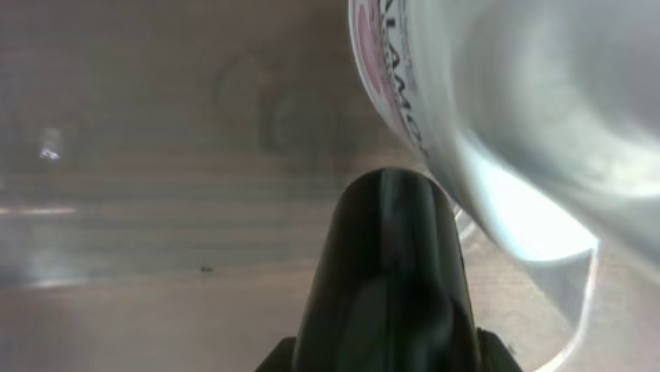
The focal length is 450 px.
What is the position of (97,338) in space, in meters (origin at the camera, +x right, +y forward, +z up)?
(-0.095, 0.189, -0.063)

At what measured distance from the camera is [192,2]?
0.143 m

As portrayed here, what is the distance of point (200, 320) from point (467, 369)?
5.38 inches

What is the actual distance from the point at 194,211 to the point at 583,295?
0.164m

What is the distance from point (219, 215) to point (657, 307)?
0.192m

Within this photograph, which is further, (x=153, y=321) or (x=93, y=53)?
(x=153, y=321)

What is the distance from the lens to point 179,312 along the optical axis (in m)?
0.184

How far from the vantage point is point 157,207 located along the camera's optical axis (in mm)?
168

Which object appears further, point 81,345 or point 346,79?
point 81,345

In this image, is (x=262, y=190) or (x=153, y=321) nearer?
(x=262, y=190)

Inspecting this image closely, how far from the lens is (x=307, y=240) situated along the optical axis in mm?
173

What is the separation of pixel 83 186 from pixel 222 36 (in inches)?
2.91

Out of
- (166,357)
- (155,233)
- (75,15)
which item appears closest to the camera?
(75,15)

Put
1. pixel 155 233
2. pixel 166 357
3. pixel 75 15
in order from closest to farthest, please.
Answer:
pixel 75 15 < pixel 155 233 < pixel 166 357

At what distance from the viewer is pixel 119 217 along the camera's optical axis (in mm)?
169

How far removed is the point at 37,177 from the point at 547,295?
0.202m

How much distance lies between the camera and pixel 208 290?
0.592 feet

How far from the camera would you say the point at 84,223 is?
170mm

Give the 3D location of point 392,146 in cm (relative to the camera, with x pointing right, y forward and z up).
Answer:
(2.2, 15.9, 1.4)

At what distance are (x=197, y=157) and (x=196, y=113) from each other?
0.016 metres

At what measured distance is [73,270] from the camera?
0.177m

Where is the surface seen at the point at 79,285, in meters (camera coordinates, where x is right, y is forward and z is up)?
(-0.097, 0.180, -0.039)

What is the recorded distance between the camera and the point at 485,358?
77mm
